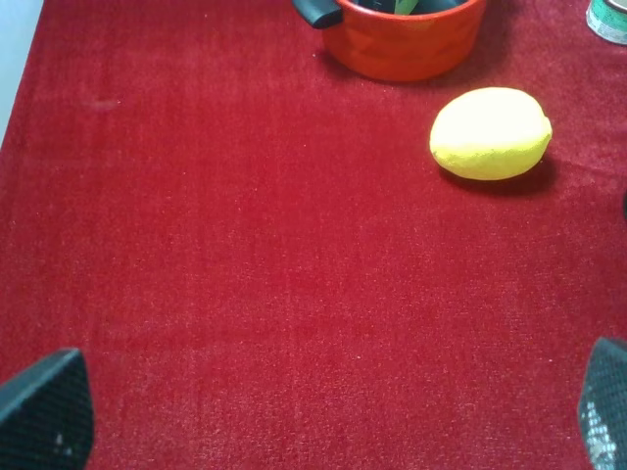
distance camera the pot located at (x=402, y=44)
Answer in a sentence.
Along the camera's viewing axis, the pot located at (x=402, y=44) is 17.9 inches out.
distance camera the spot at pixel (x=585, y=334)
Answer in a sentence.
Along the camera's viewing axis, the spot at pixel (x=585, y=334) is 14.7 inches out.
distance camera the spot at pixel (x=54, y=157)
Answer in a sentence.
Along the camera's viewing axis, the spot at pixel (x=54, y=157) is 18.3 inches out.
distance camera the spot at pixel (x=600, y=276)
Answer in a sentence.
Along the camera's viewing axis, the spot at pixel (x=600, y=276) is 15.5 inches out.
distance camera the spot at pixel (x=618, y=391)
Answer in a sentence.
Along the camera's viewing axis, the spot at pixel (x=618, y=391) is 4.2 inches out.
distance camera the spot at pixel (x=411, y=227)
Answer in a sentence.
Along the camera's viewing axis, the spot at pixel (x=411, y=227) is 16.5 inches out.
